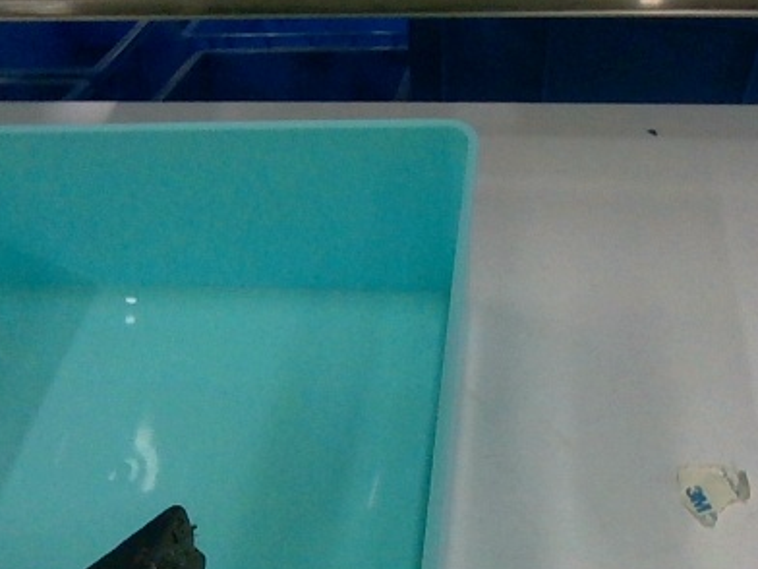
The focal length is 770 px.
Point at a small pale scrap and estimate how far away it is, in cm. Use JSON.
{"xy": [710, 488], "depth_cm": 31.9}
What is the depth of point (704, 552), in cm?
30.3
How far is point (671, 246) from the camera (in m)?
0.407
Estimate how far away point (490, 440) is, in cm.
34.1
